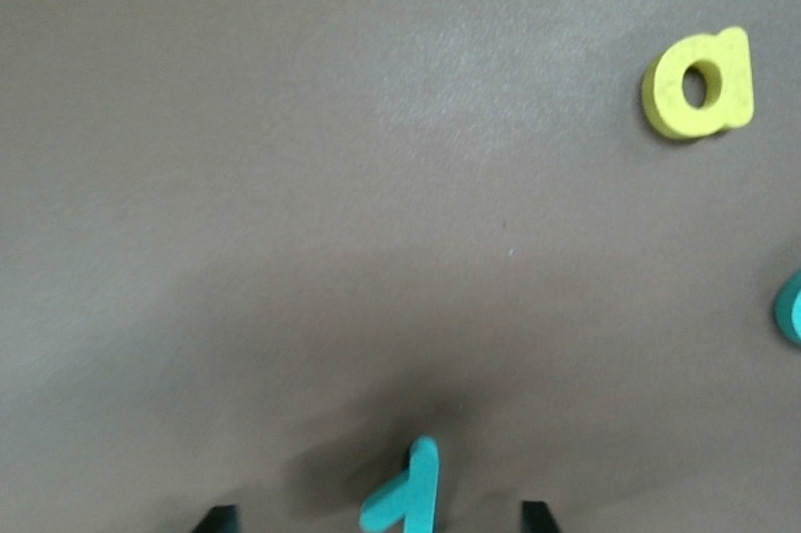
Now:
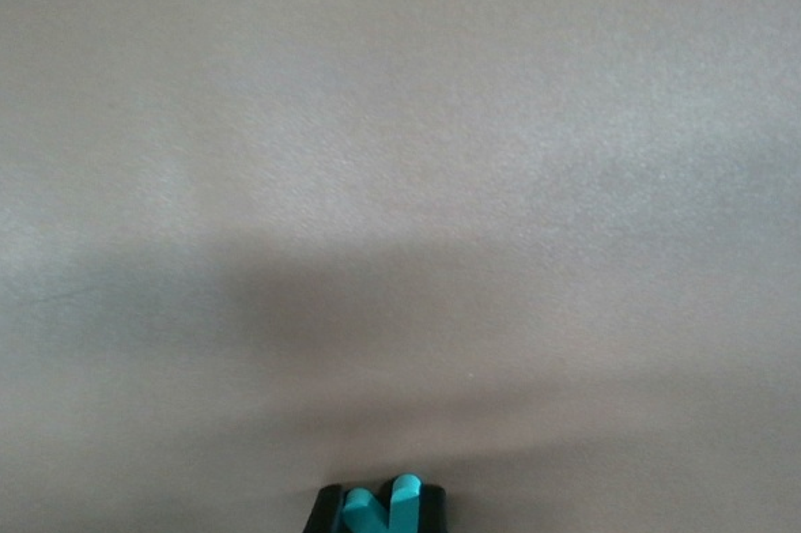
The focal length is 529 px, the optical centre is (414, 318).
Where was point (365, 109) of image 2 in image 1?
out of view
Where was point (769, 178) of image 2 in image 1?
out of view
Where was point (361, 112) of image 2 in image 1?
out of view
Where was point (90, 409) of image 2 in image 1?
out of view
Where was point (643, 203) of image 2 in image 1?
out of view
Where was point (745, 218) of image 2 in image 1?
out of view
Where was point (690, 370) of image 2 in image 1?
out of view
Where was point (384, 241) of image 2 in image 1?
out of view
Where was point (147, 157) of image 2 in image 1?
out of view
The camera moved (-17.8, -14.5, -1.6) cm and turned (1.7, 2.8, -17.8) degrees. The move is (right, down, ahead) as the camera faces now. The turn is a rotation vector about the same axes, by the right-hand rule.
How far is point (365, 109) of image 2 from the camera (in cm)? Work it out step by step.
Same point in image 1: out of view, so can't triangulate
Depth: about 13.7 cm
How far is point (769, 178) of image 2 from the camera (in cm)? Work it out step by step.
Same point in image 1: out of view, so can't triangulate
Depth: about 13.8 cm
